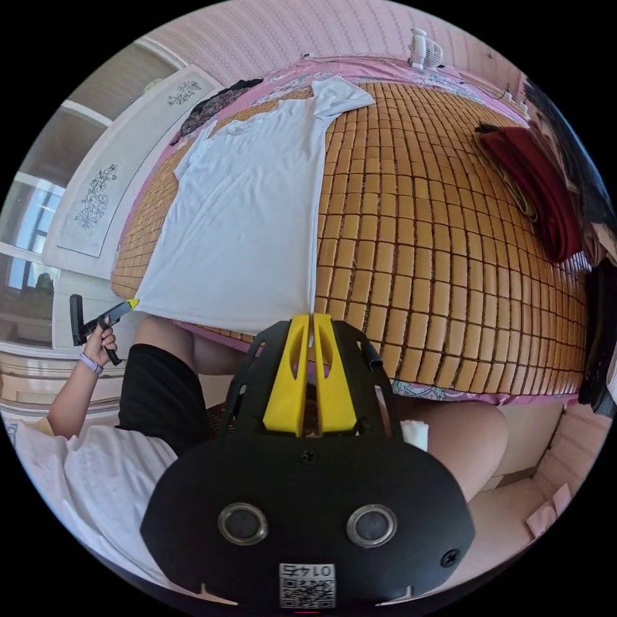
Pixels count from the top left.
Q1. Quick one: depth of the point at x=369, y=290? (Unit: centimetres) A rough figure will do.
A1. 18

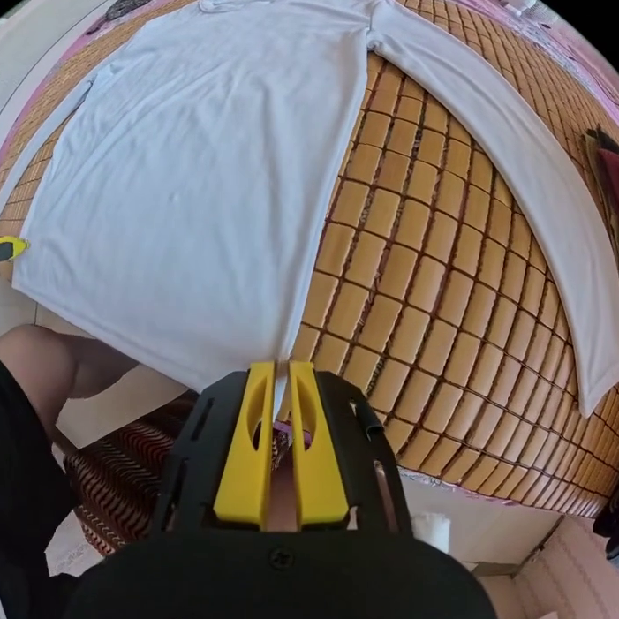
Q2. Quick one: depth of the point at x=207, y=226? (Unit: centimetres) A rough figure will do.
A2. 17

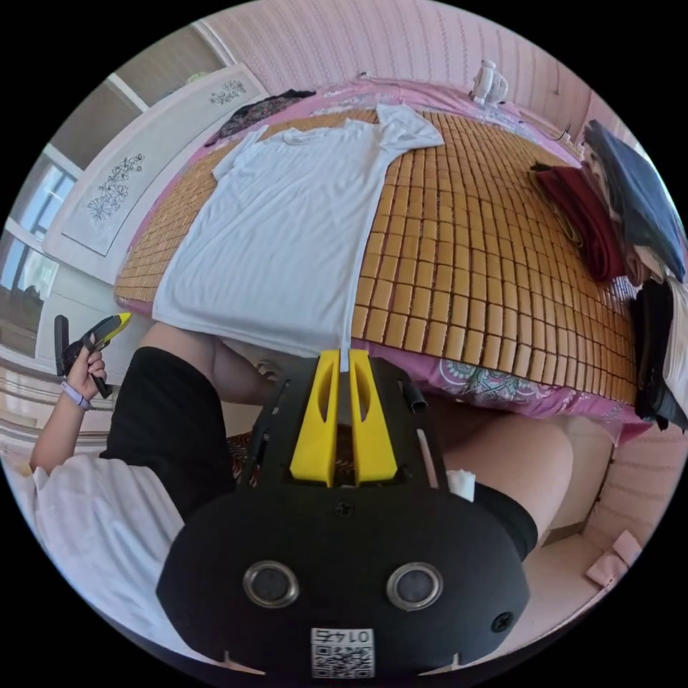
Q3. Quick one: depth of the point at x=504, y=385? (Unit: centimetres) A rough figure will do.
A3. 19

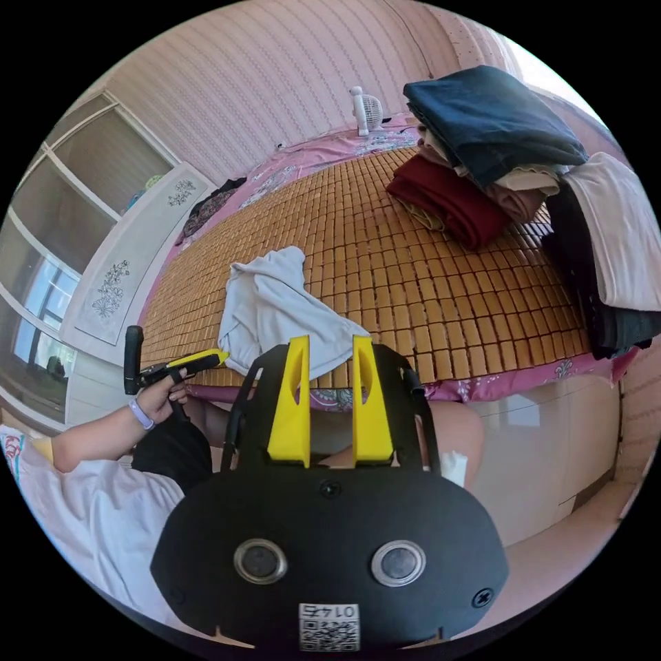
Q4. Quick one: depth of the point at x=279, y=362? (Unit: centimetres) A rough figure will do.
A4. 9

